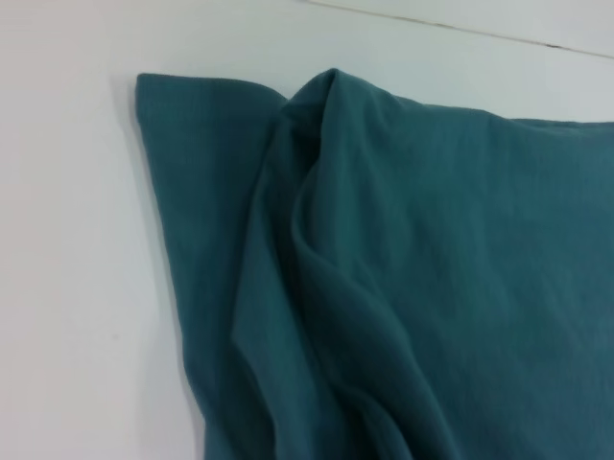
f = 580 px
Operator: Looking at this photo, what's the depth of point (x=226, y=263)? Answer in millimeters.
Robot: approx. 222 millimeters
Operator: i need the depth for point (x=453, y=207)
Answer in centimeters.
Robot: approx. 27 centimeters
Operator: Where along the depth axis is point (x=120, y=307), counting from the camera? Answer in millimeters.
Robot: approx. 203 millimeters
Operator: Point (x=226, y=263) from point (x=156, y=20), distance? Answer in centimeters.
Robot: approx. 13 centimeters
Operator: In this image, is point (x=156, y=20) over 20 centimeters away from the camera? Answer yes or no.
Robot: yes
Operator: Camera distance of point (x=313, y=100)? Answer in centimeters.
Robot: approx. 26 centimeters
